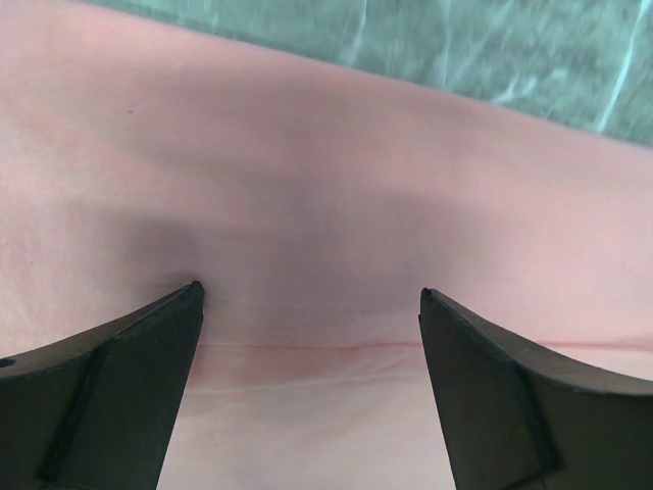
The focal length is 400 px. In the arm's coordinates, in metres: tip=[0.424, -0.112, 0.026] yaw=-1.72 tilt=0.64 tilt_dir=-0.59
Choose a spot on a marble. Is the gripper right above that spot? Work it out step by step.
Marble: pixel (565, 61)
Going straight down, the gripper lands at: (299, 280)
Offset right in the image ~ 0.111 m
Offset up in the image ~ 0.087 m
Image right, in the arm's axes = (cos(yaw), sin(yaw)) = (cos(-1.72), sin(-1.72)) = (-0.149, -0.989)
Image up, in the arm's axes = (-sin(yaw), cos(yaw)) = (0.989, -0.149)
Move = offset right * image right + offset up * image up = 0.111 * (-0.149, -0.989) + 0.087 * (0.989, -0.149) = (0.070, -0.123) m
New position = tip + move = (0.424, -0.112) + (0.070, -0.123) = (0.494, -0.235) m
Distance to move = sqrt(0.070**2 + (-0.123)**2) = 0.142 m
Lined up (within 0.02 m)? 0.142 >= 0.02, so no
